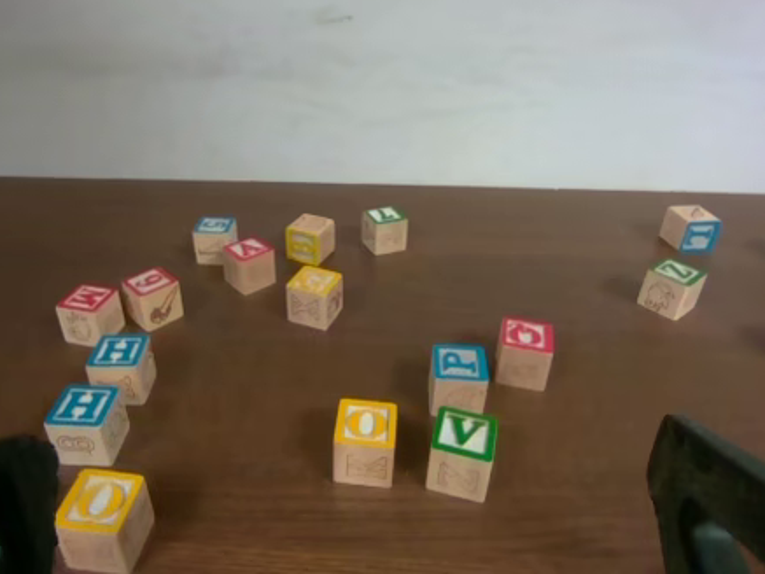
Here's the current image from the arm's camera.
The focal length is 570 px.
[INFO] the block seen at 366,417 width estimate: 3 centimeters
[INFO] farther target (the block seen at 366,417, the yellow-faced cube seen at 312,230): the yellow-faced cube
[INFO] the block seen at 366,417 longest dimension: 4 centimeters
